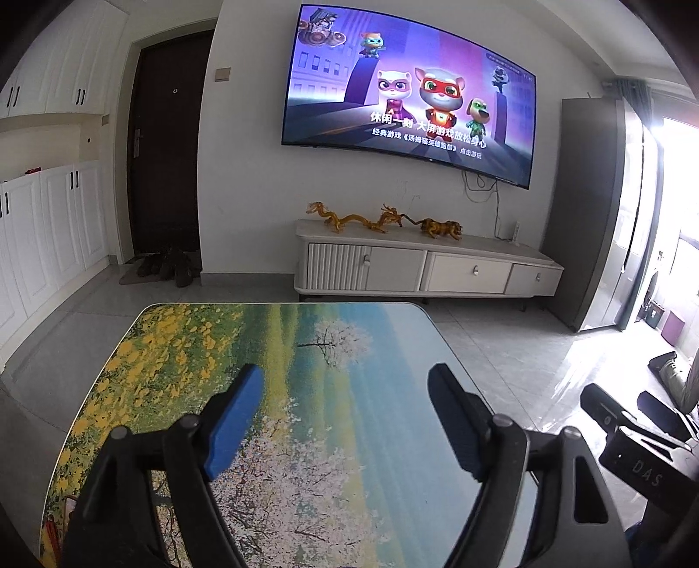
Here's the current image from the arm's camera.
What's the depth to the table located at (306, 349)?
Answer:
15.8 inches
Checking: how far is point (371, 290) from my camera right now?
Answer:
52.4 inches
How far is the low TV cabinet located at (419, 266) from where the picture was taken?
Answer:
51.5 inches
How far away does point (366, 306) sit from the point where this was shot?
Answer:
21.0 inches
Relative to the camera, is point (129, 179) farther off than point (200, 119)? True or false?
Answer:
true
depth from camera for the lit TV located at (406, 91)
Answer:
41.9 inches
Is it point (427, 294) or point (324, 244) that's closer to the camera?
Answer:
point (324, 244)
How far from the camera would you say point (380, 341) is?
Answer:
17.2 inches
